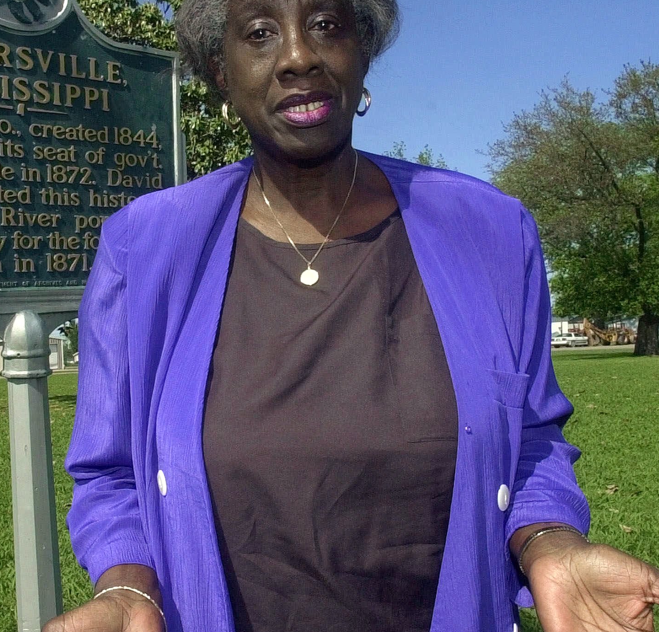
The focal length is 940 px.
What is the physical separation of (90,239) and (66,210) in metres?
0.14

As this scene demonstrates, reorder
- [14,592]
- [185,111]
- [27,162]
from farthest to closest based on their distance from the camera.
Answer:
[185,111] > [14,592] > [27,162]

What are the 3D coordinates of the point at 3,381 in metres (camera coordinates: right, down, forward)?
(-10.71, 2.17, 30.55)

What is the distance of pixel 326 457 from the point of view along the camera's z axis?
154 cm

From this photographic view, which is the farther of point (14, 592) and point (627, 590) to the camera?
point (14, 592)

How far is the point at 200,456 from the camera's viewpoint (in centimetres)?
154

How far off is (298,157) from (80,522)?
2.59 ft

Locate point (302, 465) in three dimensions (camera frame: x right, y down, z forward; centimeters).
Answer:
(-4, 25, 155)

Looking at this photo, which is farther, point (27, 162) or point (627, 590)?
point (27, 162)

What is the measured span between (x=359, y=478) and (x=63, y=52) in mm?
2535

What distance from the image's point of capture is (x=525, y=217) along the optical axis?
5.84 feet

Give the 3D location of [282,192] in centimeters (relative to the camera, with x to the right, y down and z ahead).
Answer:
(-9, -25, 188)

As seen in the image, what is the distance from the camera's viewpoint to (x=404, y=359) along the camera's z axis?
163 centimetres

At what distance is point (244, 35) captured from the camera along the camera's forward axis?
182 cm

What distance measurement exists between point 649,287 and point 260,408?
35.4 m

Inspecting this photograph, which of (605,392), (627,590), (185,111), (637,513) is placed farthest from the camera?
(605,392)

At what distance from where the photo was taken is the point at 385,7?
6.26 feet

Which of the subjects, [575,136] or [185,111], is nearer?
[185,111]

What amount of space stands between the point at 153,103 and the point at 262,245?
2.19 m

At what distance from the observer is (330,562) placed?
5.10ft

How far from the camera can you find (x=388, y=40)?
6.59 feet

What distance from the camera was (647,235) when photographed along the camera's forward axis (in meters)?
36.8

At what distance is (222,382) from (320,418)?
7.4 inches
